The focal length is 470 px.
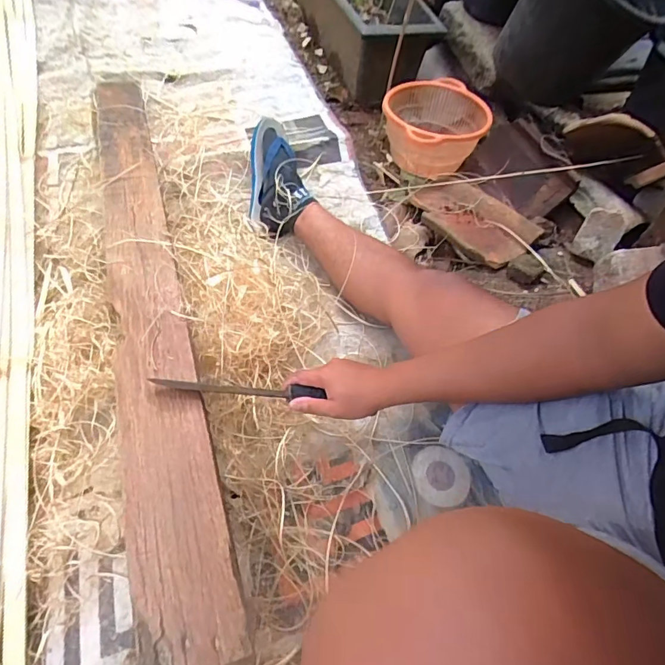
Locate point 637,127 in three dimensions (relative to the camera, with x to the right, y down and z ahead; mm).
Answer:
(585, -393, 899)

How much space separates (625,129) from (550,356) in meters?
0.696

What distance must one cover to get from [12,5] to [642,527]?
1.745 metres

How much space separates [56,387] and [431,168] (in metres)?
0.898

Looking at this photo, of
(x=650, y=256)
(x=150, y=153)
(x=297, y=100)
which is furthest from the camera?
(x=297, y=100)

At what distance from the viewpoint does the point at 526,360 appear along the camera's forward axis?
19.78 inches

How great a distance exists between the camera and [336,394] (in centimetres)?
61.9

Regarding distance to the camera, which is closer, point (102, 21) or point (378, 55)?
point (378, 55)

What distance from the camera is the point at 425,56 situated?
1206 mm

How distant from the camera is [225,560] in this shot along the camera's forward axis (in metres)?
0.488

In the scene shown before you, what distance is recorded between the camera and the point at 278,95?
1.269m

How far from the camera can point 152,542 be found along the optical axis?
1.612 feet

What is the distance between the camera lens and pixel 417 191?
3.546 ft

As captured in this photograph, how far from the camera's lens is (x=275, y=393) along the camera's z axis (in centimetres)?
63.6

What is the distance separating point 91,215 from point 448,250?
0.758 metres

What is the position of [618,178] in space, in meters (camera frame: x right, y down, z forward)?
(0.595, -0.320, 0.974)

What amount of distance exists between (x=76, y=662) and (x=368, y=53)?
4.138ft

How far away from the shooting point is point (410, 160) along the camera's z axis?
1141 millimetres

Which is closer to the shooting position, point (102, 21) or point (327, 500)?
point (327, 500)

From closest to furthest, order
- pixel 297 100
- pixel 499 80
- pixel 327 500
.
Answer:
1. pixel 327 500
2. pixel 499 80
3. pixel 297 100

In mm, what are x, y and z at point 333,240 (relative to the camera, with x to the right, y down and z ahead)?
(2, -170, 868)

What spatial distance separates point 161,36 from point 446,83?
0.815 meters

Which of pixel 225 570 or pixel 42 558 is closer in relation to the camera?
pixel 225 570
